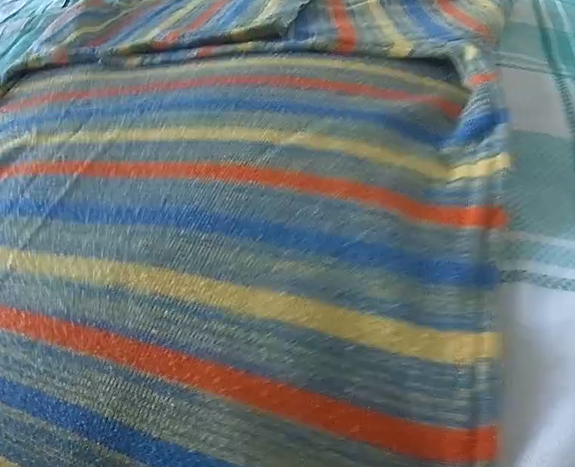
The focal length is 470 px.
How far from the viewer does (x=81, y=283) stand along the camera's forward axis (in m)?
0.15

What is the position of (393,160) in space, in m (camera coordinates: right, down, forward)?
(0.040, -0.030, 0.176)

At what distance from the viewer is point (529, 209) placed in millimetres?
160

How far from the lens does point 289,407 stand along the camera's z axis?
0.11 metres

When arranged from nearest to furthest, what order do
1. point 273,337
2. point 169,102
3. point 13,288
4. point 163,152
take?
point 273,337 → point 13,288 → point 163,152 → point 169,102

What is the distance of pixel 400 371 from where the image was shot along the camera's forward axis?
0.383ft

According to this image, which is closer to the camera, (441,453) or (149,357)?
(441,453)

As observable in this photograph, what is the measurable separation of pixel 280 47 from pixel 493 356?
21.4 cm

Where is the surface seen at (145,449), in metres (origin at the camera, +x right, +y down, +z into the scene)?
(-0.038, 0.056, 0.109)

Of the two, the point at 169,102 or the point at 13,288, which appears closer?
the point at 13,288

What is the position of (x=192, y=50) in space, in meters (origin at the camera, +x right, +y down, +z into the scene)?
(-0.059, -0.122, 0.281)

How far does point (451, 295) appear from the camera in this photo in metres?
0.13

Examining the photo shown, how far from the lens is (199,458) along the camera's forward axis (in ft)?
0.35

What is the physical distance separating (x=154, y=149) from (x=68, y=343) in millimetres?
98

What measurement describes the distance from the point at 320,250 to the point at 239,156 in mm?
61

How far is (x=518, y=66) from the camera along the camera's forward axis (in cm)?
24.3

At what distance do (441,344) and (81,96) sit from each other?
0.26 meters

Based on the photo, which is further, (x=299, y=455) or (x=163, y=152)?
(x=163, y=152)

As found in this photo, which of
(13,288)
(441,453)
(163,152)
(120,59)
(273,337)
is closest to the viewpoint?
(441,453)

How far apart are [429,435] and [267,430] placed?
4.2 cm

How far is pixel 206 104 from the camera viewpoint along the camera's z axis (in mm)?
223

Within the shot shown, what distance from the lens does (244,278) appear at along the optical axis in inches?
5.63

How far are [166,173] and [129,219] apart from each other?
27mm
